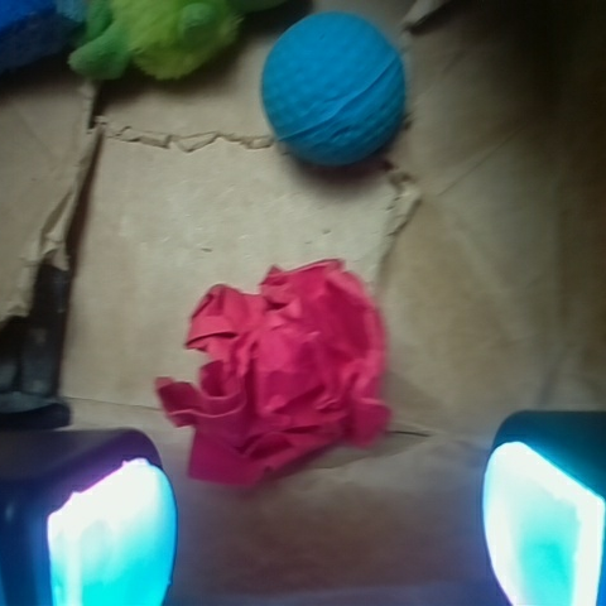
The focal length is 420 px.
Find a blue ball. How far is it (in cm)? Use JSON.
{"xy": [333, 81], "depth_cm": 10.5}
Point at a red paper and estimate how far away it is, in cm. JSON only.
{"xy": [289, 385], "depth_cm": 8.9}
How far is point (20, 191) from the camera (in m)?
0.141
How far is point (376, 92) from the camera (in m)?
0.108
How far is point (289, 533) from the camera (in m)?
0.125
